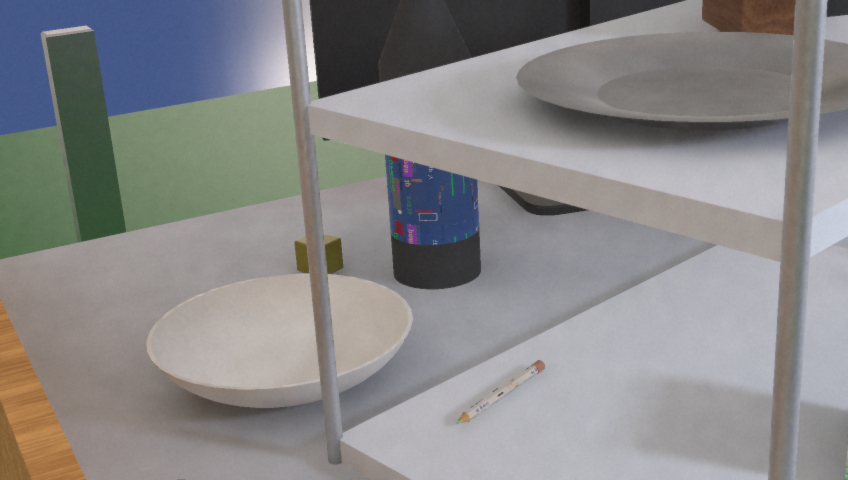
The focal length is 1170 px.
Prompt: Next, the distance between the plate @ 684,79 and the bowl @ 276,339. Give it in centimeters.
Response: 39.8 cm.

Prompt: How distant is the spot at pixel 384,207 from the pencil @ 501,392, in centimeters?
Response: 44.5 cm.

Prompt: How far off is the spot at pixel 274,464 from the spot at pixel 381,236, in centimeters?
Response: 39.5 cm.

